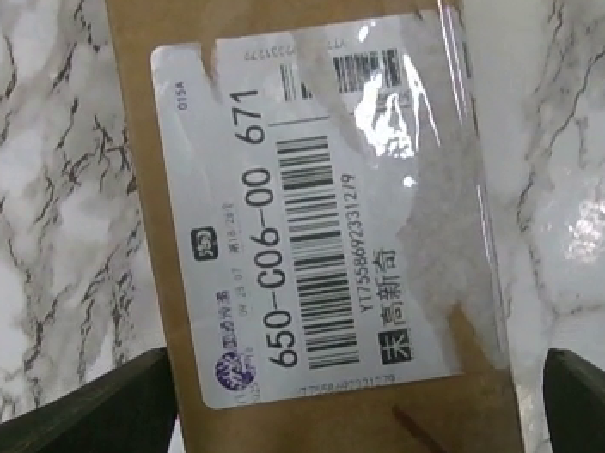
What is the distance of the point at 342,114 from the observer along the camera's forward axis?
13.9 centimetres

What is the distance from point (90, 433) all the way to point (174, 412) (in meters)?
0.038

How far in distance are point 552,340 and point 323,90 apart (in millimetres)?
117

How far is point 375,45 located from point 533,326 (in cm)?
11.1

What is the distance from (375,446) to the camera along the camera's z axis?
0.135 metres

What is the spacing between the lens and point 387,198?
0.451ft

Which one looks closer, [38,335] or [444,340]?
[444,340]

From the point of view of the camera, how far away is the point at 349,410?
0.136 m

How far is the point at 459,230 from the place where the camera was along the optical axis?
0.445 feet

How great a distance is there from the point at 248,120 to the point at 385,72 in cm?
3.0

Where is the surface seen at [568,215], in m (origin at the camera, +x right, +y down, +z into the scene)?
(0.084, -0.004, 0.205)

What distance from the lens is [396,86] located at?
139 mm

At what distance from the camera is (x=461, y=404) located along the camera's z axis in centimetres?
13.4

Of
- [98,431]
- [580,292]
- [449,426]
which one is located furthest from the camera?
[580,292]

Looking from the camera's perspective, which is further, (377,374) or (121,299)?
(121,299)

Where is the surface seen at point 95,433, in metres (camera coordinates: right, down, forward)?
(-0.033, 0.033, 0.111)

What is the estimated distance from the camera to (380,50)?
13.9cm

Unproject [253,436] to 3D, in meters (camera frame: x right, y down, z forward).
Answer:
(-0.010, 0.043, 0.138)

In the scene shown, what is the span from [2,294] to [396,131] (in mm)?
143

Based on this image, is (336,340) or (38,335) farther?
(38,335)

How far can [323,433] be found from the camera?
0.448 feet

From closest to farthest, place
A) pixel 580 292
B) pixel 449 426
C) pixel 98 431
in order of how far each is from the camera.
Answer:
pixel 98 431
pixel 449 426
pixel 580 292

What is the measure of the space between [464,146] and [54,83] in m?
0.138
